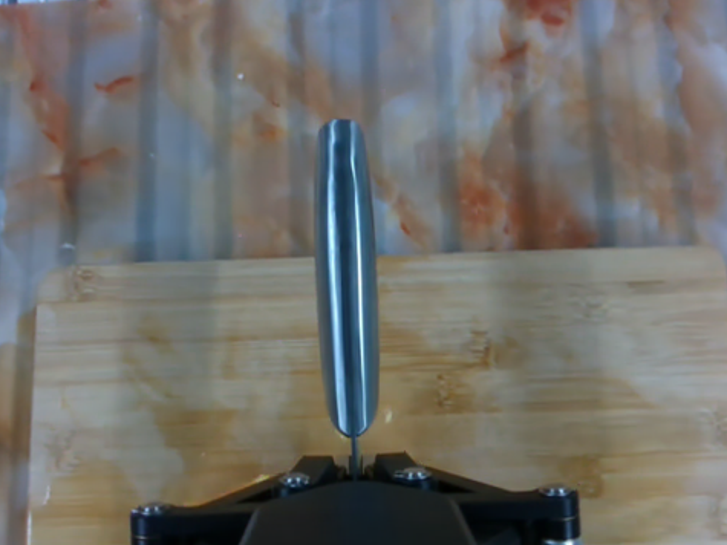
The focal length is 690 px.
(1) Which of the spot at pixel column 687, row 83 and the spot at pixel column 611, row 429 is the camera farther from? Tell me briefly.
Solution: the spot at pixel column 687, row 83
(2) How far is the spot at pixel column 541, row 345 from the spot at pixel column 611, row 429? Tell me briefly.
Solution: Best guess: 5 centimeters.
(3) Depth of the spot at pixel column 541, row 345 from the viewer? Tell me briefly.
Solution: It's about 33 centimeters away.
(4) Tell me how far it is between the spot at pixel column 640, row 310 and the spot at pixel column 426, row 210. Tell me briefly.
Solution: It comes to 11 centimeters.
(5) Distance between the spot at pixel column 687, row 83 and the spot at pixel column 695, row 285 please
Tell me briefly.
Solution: That's roughly 11 centimeters.
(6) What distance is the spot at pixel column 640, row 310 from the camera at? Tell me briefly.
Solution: Looks like 33 centimeters.
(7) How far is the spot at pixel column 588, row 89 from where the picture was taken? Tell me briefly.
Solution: Somewhere near 37 centimeters.
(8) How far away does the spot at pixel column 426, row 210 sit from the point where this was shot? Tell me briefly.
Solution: Depth: 36 centimeters.
